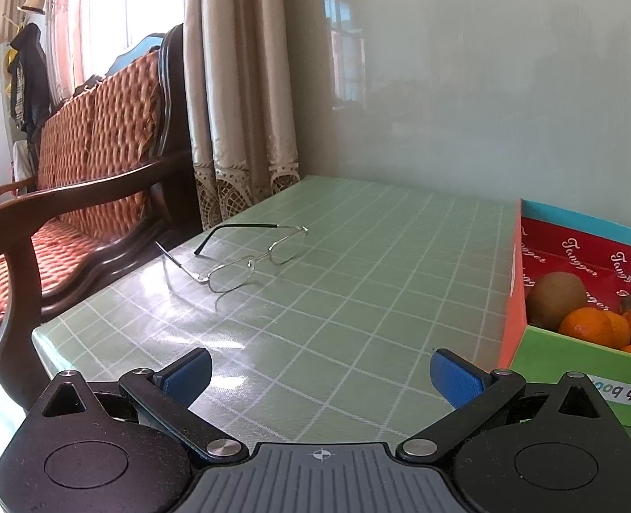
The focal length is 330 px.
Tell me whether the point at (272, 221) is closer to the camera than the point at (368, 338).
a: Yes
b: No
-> b
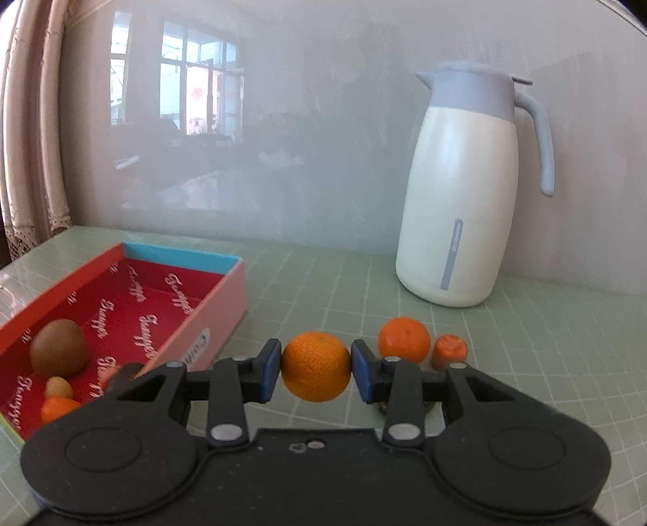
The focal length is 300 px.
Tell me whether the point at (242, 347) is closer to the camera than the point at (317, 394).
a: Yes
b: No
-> b
